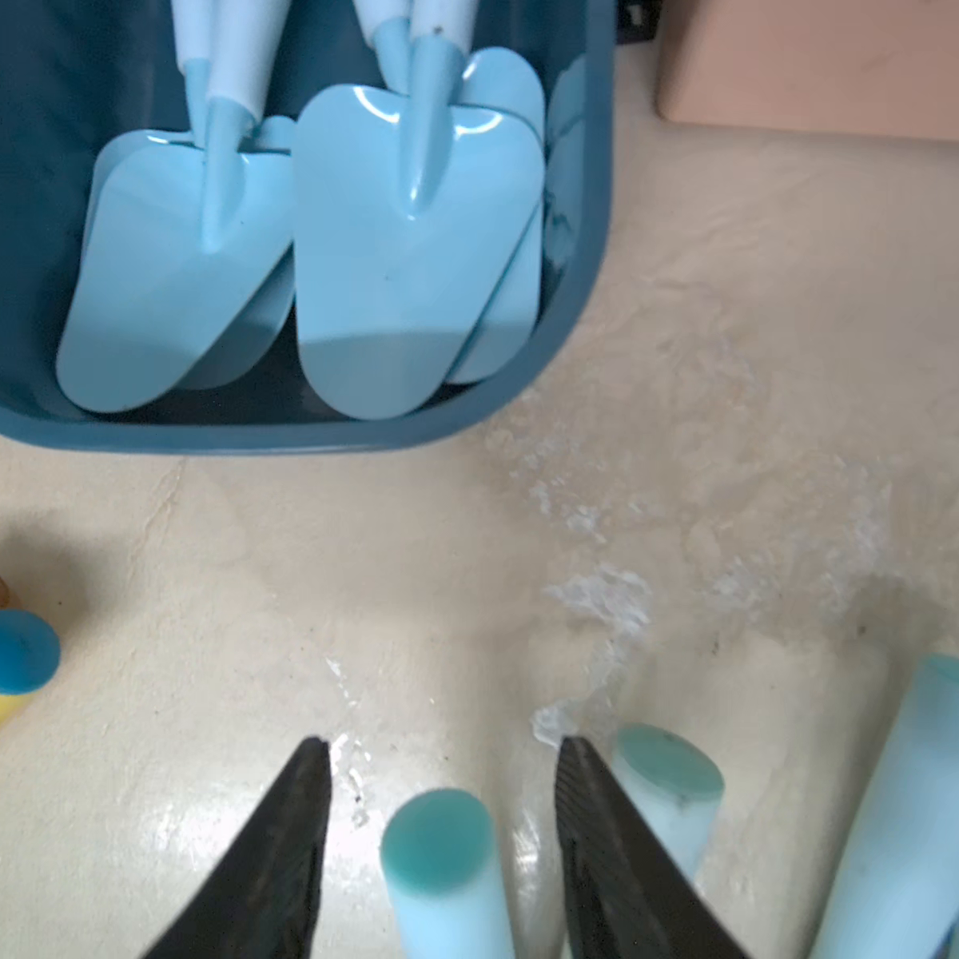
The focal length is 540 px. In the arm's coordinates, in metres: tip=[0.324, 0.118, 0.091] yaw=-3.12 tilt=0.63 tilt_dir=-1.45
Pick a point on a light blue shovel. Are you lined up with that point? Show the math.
Light blue shovel: at (416, 171)
Going straight down, the gripper lands at: (463, 690)
Gap right in the picture: about -0.011 m
Gap up in the picture: about 0.137 m
Picture right, in the arm's axes = (cos(yaw), sin(yaw)) = (cos(-3.12), sin(-3.12)) = (-1.000, -0.022)
Picture up, in the arm's axes = (-sin(yaw), cos(yaw)) = (0.022, -1.000)
Move = gap right * picture right + gap up * picture up = -0.011 * (-1.000, -0.022) + 0.137 * (0.022, -1.000) = (0.014, -0.137) m
New position = tip + move = (0.324, 0.118) + (0.014, -0.137) = (0.338, -0.019) m
Distance to move = sqrt(0.014^2 + (-0.137)^2) = 0.138 m
Lined up (within 0.02 m)? 0.138 >= 0.02, so no
